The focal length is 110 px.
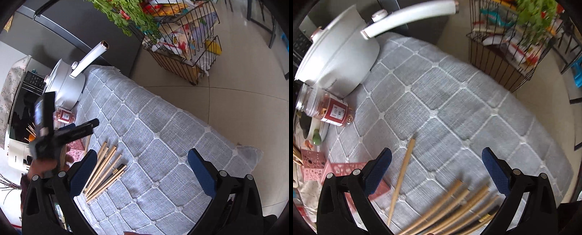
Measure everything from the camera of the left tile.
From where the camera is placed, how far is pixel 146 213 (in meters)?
0.176

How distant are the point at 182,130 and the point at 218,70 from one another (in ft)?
1.734

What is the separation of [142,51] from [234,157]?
3.043 feet

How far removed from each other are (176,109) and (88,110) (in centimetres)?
32.9

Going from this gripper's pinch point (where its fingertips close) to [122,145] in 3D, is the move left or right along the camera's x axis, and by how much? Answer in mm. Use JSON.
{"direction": "left", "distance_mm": 48}

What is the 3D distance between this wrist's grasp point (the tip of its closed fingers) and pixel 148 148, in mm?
97

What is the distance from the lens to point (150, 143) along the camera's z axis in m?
0.223

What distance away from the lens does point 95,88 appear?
1.341 feet

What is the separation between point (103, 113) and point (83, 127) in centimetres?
16.1

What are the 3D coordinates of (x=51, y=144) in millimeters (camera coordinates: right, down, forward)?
(-148, 41, 134)

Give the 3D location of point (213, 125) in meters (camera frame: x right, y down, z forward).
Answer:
(0.326, 0.027, 0.435)

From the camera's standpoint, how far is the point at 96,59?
53.8cm

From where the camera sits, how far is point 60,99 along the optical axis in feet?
1.252

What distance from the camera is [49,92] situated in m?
0.140

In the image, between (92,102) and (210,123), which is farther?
(210,123)

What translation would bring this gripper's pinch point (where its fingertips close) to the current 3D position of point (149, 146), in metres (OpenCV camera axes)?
(0.013, 0.020, 0.094)

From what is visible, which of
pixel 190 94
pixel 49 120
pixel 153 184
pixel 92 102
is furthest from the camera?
pixel 190 94

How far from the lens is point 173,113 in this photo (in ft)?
0.715

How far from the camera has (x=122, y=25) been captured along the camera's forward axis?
0.657 ft

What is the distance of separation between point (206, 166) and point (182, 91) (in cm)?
53.6

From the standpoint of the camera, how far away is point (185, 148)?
18.2cm

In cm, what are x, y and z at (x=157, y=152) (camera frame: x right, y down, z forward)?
(2.8, 6.4, 21.0)

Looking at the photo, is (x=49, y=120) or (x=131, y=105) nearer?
(x=49, y=120)

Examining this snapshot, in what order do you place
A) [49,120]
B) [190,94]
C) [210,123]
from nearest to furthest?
[49,120]
[210,123]
[190,94]

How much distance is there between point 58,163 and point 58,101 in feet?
1.138

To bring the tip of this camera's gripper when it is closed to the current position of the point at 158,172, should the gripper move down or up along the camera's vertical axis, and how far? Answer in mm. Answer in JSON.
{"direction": "down", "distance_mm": 66}

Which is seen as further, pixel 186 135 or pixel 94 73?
pixel 94 73
